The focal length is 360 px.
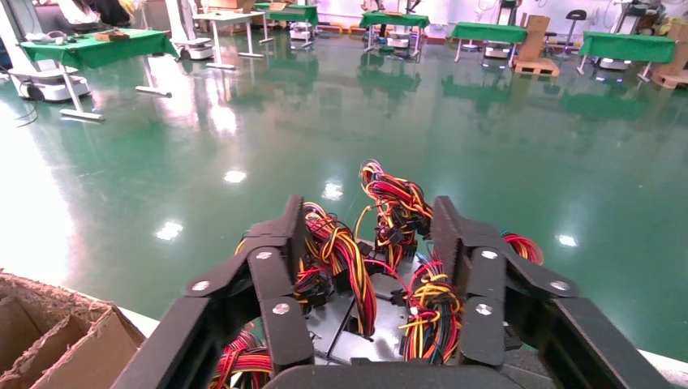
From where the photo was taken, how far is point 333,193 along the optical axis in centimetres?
247.5

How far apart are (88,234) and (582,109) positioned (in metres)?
5.079

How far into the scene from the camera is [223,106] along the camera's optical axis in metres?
3.683

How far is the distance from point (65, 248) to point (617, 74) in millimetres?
7398

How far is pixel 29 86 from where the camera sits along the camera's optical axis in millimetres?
3472

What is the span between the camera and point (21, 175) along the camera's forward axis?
96.26 inches

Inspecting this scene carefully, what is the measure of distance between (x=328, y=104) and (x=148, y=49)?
1902 millimetres

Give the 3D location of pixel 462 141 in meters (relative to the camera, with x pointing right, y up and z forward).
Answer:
(1.125, 0.552, 3.426)

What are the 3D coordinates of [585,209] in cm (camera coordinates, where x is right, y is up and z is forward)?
(170.9, -8.0, 251.5)

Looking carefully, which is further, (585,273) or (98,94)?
(98,94)

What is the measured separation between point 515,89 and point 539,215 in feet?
10.291

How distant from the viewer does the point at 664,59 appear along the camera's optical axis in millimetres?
5442

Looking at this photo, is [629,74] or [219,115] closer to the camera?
[219,115]

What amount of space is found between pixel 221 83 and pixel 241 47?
213.3 centimetres

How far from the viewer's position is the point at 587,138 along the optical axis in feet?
11.643

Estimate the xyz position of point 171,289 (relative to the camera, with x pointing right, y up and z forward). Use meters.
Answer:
(-0.827, -0.433, 1.663)

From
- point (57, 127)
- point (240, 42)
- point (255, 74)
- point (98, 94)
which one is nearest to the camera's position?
point (57, 127)

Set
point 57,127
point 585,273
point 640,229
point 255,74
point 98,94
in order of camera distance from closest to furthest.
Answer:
point 585,273 < point 640,229 < point 57,127 < point 98,94 < point 255,74

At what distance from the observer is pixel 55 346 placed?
1.370 feet

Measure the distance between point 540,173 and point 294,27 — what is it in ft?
20.180

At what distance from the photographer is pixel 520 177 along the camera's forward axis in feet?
9.491

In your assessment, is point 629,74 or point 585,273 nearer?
point 585,273

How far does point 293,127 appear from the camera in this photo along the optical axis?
3353 mm
